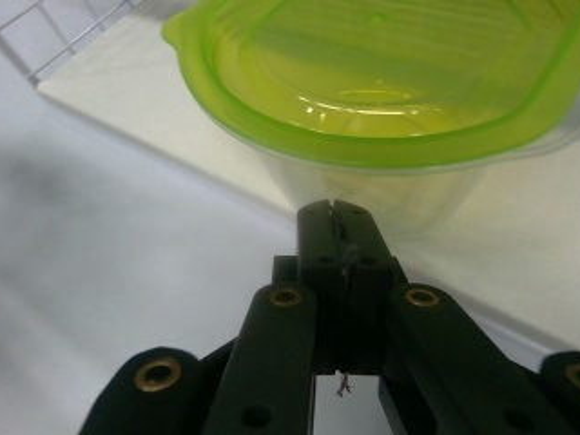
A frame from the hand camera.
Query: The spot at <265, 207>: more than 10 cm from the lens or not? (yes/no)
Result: Yes
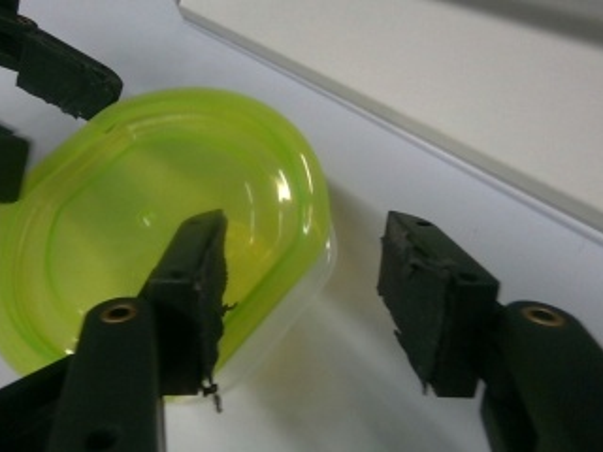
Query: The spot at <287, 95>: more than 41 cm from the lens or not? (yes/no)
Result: No
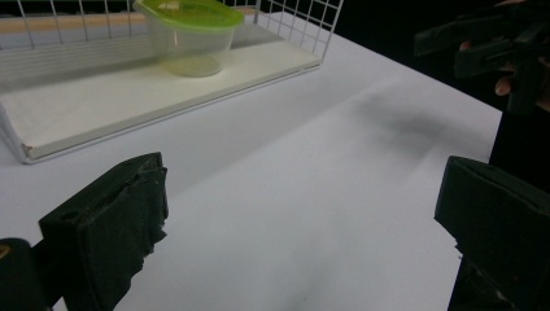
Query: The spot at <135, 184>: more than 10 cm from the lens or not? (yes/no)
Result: No
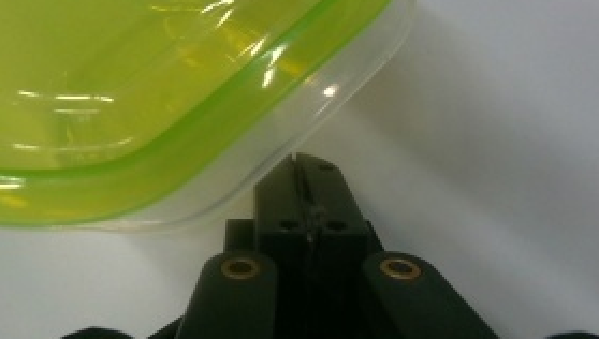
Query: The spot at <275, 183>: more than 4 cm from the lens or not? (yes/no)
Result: Yes
